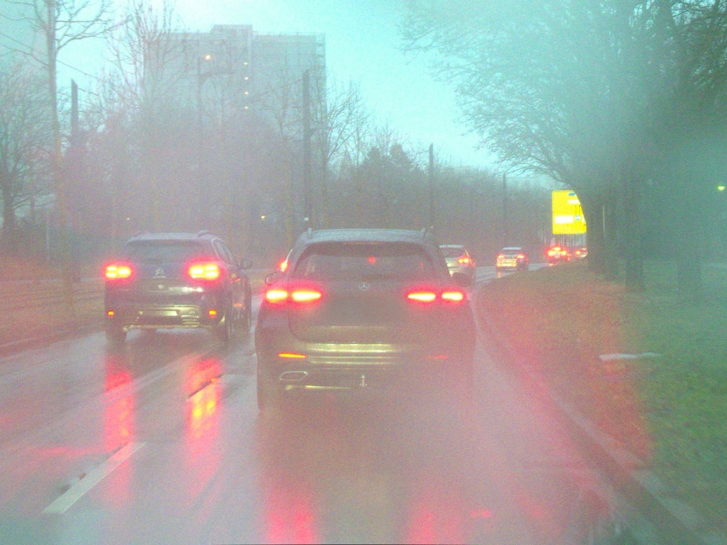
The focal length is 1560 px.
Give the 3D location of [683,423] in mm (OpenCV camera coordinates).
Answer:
(2330, 1092, 11394)

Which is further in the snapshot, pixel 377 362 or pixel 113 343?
pixel 113 343

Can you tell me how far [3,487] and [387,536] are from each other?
3.63 meters

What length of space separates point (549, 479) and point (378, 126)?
3.06 metres

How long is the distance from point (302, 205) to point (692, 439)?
11.9 ft

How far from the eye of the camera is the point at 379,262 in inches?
485

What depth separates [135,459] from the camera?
35.1ft

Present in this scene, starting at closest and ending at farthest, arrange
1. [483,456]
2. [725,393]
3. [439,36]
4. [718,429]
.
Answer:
[718,429], [483,456], [725,393], [439,36]

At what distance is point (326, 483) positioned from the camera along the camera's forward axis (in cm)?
1219

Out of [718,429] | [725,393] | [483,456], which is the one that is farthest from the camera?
[725,393]

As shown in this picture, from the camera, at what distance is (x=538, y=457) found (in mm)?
12153

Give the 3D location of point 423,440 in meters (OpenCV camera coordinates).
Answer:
(0.47, 1.31, 12.21)

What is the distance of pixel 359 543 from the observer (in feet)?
40.0

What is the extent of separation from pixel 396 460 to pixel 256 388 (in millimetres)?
1245

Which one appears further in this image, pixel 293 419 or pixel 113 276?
pixel 113 276

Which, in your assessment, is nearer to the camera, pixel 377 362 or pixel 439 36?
pixel 377 362

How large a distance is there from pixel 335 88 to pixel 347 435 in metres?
2.72

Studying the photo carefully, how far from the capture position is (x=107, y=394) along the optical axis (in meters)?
21.9

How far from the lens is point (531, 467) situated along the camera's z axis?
39.9ft

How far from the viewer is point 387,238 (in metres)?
12.4

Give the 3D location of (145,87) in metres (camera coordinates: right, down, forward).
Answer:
(-5.34, -4.50, 38.11)

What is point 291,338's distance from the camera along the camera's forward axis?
12288mm

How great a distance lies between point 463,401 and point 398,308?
2.92 feet
